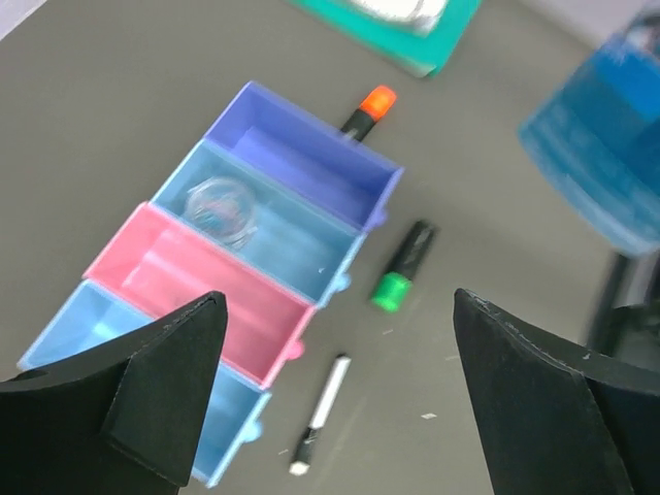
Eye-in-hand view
### how far the teal tray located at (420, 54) from gripper fingers
Answer in cm.
44.1 cm.

### Does the end effector need a leftward or rightward shift to align with the orange cap?
Pretty sure it's right.

### From the tips of the fingers, how far forward along the approach axis is the orange cap? Answer in cm.
About 34.6 cm along the axis.

